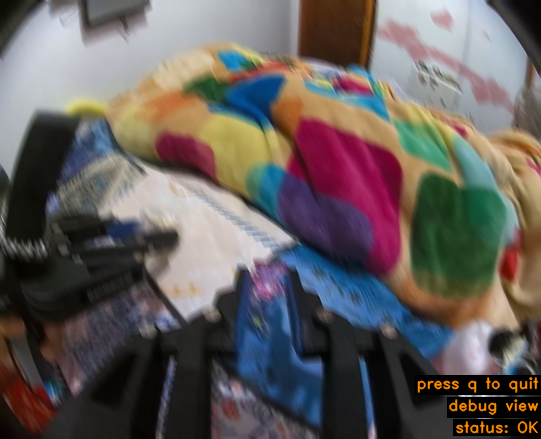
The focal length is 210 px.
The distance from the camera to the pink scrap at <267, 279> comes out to 12.5 cm.
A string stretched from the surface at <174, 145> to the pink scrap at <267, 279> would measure 26.0 cm.
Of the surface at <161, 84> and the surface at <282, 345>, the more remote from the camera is the surface at <161, 84>.
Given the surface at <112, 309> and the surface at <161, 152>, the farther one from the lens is the surface at <161, 152>.
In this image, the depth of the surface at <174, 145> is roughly 28.2 cm.
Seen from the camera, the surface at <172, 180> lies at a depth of 24.6 cm.
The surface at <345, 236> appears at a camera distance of 19.0 cm.
